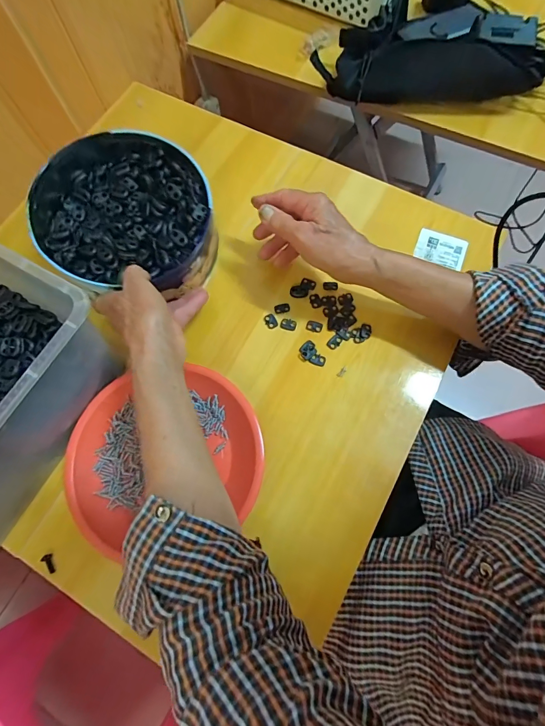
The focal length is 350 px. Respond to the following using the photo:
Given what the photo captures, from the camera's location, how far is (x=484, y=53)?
45.0 cm

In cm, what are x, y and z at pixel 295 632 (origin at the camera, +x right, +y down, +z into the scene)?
(1.7, 19.2, 25.1)

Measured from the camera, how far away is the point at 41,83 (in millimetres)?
435

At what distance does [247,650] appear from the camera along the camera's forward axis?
0.214 metres

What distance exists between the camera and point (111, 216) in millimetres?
411

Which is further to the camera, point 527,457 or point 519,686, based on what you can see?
point 527,457

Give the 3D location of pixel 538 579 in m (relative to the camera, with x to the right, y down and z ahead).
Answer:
(0.190, 0.155, 0.252)

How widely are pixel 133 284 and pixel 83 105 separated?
0.355m

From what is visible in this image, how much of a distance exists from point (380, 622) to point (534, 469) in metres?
0.233

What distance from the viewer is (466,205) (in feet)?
3.483

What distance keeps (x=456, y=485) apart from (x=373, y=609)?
0.149m

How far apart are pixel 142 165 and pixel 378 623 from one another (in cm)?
55.2

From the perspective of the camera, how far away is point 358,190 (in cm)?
47.7

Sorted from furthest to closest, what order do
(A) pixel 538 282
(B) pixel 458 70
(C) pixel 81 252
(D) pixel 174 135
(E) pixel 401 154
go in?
(E) pixel 401 154 → (D) pixel 174 135 → (B) pixel 458 70 → (C) pixel 81 252 → (A) pixel 538 282

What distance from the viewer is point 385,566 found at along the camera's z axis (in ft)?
1.157

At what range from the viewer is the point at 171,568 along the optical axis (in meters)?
0.232

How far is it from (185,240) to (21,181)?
10.80 inches

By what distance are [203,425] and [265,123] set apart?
3.227 ft

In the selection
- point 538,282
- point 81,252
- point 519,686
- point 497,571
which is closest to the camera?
point 519,686

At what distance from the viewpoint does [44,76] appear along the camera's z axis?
0.434 meters

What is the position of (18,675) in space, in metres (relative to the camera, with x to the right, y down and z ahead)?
(-0.409, 0.502, 0.567)

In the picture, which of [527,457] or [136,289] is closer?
[136,289]
